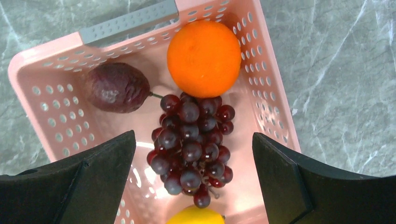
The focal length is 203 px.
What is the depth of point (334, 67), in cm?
26.4
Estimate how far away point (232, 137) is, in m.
0.266
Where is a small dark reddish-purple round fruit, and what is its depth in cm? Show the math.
Position in the image: (117, 88)
Edges: (118, 62), (118, 113)
Size in the image = 113 - 62 = 51 px
Actual size ~ 5.2 cm
Depth = focal length * actual size / size in the image = 203 * 5.2 / 51 = 20.7 cm
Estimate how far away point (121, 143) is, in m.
0.125
